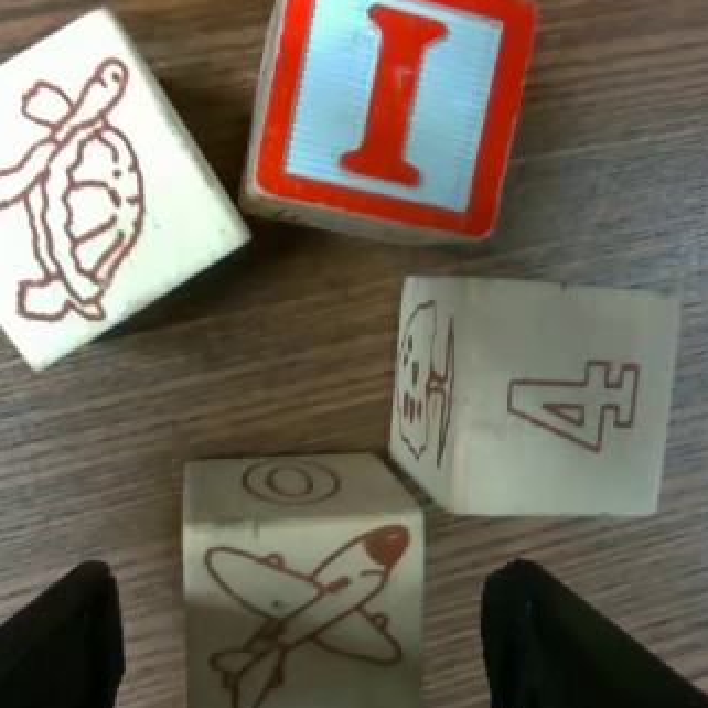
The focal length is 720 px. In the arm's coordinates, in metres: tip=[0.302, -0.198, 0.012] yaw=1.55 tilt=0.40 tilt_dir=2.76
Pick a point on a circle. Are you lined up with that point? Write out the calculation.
Circle: at (285, 484)
Going straight down, the gripper lands at: (308, 599)
Offset right in the image: about -0.001 m
Offset up in the image: about 0.013 m
Image right, in the arm's axes = (cos(yaw), sin(yaw)) = (cos(1.55), sin(1.55)) = (0.021, 1.000)
Image up, in the arm's axes = (-sin(yaw), cos(yaw)) = (-1.000, 0.021)
Move = offset right * image right + offset up * image up = -0.001 * (0.021, 1.000) + 0.013 * (-1.000, 0.021) = (-0.013, -0.001) m
Goal = tip + move = (0.302, -0.198) + (-0.013, -0.001) = (0.289, -0.199) m
Length of the move = sqrt((-0.013)^2 + (-0.001)^2) = 0.013 m
Lined up (within 0.02 m)? 0.013 < 0.02, so yes
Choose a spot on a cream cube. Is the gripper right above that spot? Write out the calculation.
Cream cube: at (537, 362)
Going straight down, the gripper lands at: (308, 599)
Offset right in the image: about 0.028 m
Offset up in the image: about 0.032 m
Image right, in the arm's axes = (cos(yaw), sin(yaw)) = (cos(1.55), sin(1.55)) = (0.021, 1.000)
Image up, in the arm's axes = (-sin(yaw), cos(yaw)) = (-1.000, 0.021)
Move = offset right * image right + offset up * image up = 0.028 * (0.021, 1.000) + 0.032 * (-1.000, 0.021) = (-0.031, 0.029) m
Goal = tip + move = (0.302, -0.198) + (-0.031, 0.029) = (0.271, -0.169) m
Length of the move = sqrt((-0.031)^2 + 0.029^2) = 0.042 m
Lined up (within 0.02 m)? 0.042 >= 0.02, so no
